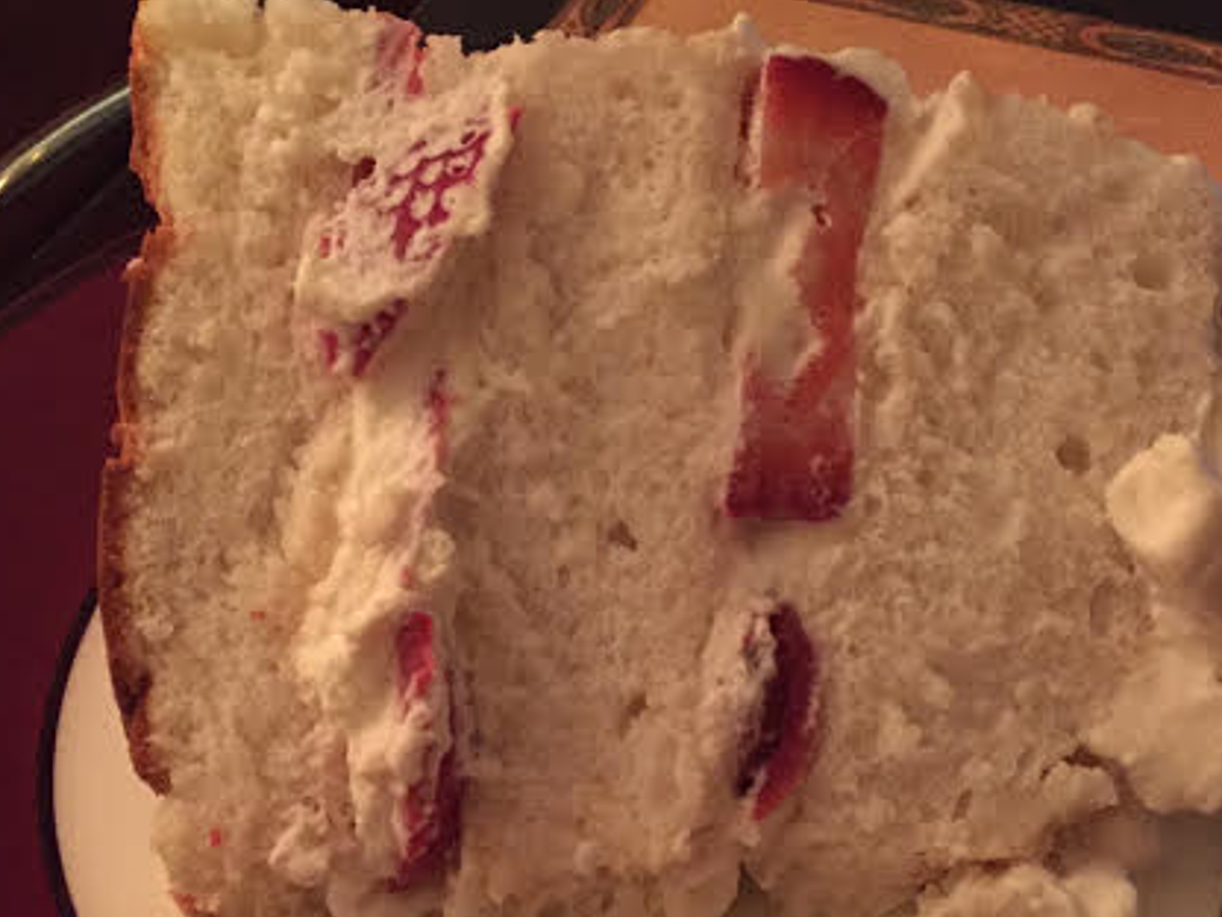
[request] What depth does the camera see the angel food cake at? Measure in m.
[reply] 0.267
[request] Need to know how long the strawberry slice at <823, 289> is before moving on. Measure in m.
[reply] 0.047
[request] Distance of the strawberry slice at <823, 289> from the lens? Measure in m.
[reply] 0.269
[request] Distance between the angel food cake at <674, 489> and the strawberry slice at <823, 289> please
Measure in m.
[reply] 0.026
